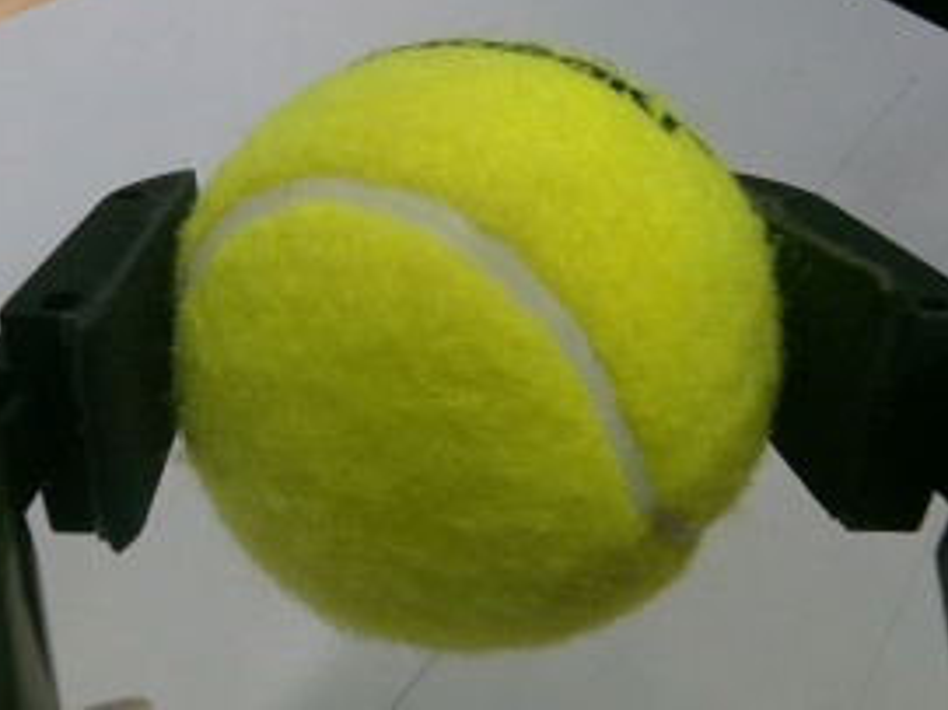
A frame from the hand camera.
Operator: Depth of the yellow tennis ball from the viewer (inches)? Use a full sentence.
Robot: The depth at the yellow tennis ball is 2.6 in.
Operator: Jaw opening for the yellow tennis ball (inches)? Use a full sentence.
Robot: The breadth of the yellow tennis ball is about 2.6 in.
